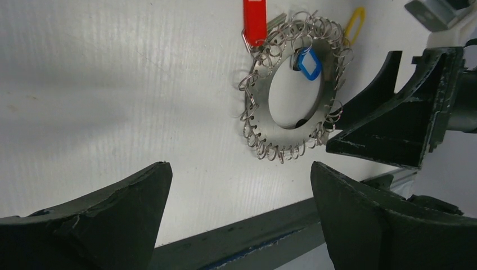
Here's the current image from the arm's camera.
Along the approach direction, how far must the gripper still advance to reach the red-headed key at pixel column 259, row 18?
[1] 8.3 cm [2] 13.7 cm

2

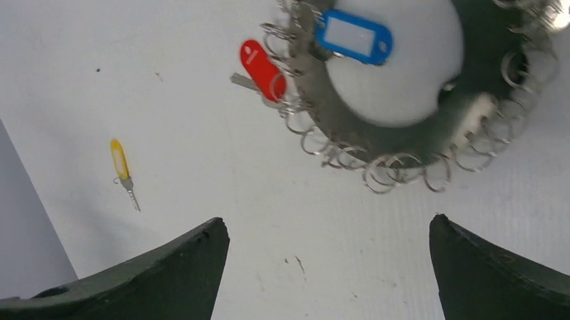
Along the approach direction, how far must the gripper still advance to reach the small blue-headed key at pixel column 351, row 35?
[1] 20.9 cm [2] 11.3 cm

2

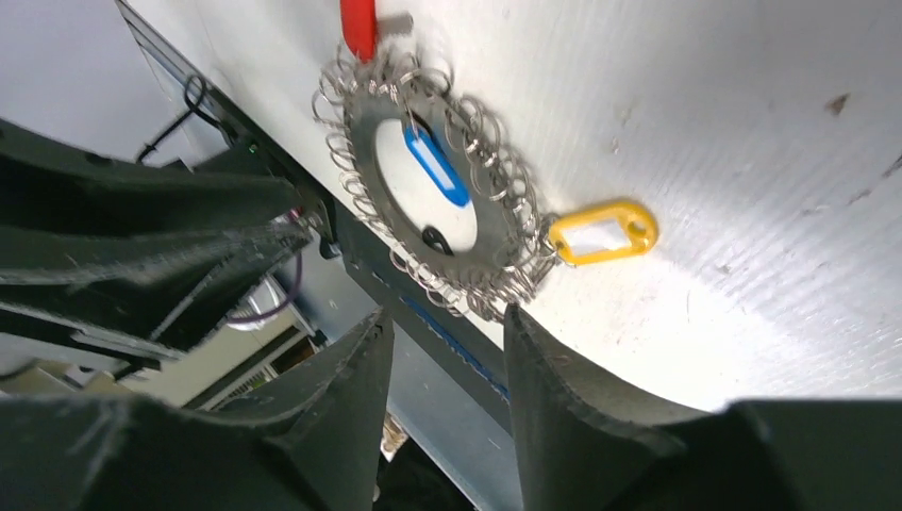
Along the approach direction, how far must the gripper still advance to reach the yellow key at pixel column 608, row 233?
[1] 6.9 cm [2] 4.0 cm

2

